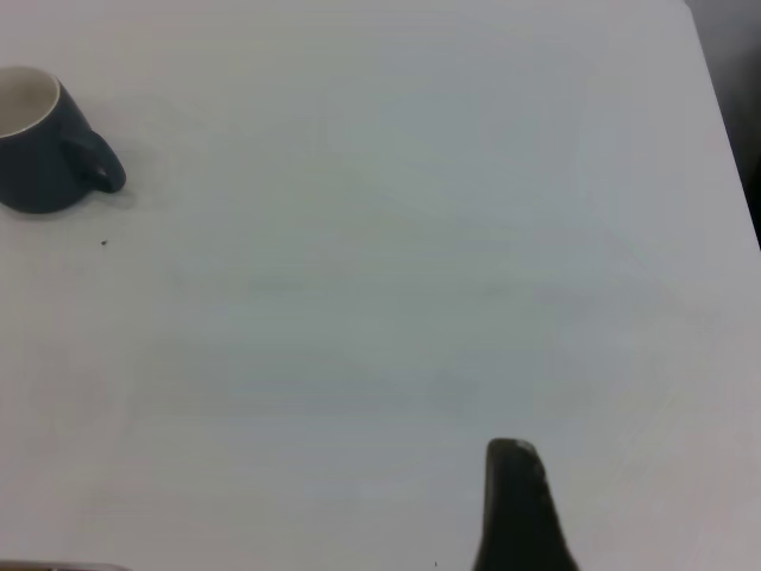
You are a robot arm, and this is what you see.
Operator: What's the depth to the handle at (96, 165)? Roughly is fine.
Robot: About 56 centimeters.
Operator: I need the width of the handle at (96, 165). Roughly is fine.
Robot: About 3 centimeters.
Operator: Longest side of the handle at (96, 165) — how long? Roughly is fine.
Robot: About 5 centimeters.
